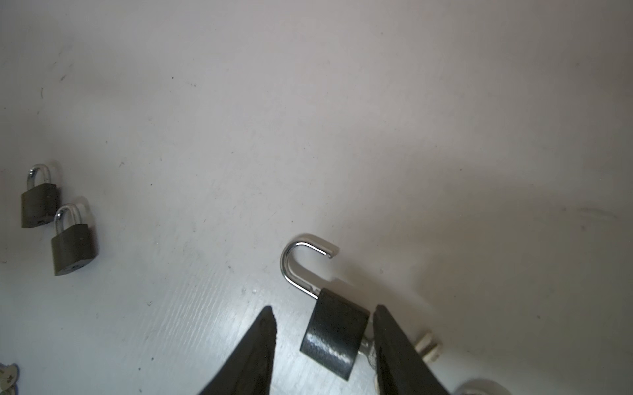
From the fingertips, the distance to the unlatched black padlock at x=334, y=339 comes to 31 mm.
